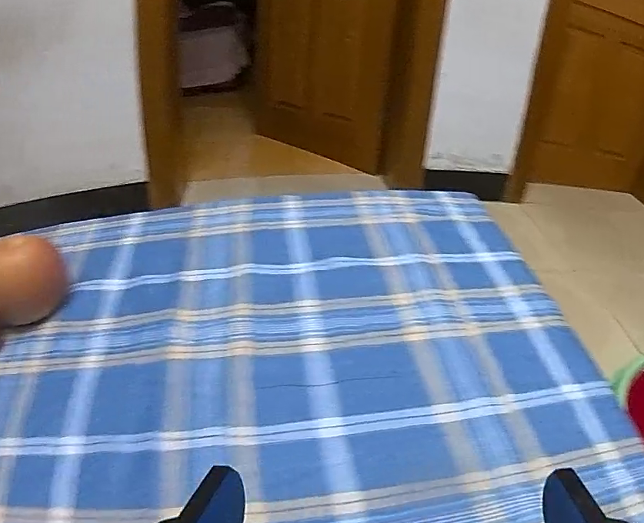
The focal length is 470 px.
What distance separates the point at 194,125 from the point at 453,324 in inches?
101.18

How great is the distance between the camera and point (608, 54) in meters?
1.64

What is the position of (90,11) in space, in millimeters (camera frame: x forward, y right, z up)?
(1232, -760, 825)

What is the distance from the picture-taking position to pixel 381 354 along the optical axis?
289mm

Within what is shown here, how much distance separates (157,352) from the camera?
0.29 metres

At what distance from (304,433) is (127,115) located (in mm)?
1505

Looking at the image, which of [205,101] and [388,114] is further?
[205,101]

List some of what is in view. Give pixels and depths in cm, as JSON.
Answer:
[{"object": "apple", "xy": [21, 279], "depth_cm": 29.1}, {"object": "blue plaid tablecloth", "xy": [287, 392], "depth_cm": 26.3}]

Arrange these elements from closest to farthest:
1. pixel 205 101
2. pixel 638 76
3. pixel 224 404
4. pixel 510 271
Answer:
pixel 224 404, pixel 510 271, pixel 638 76, pixel 205 101

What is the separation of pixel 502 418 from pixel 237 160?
2009 mm

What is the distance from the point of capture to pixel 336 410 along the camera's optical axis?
25.3 centimetres

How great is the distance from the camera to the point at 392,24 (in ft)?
5.21

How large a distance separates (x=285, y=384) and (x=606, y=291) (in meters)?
1.39

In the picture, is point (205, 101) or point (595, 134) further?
point (205, 101)

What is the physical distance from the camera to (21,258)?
0.29 metres

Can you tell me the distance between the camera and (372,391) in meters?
0.26

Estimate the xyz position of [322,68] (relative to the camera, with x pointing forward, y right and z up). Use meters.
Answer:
(1.920, -0.021, 0.831)

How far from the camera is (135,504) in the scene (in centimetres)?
20.2
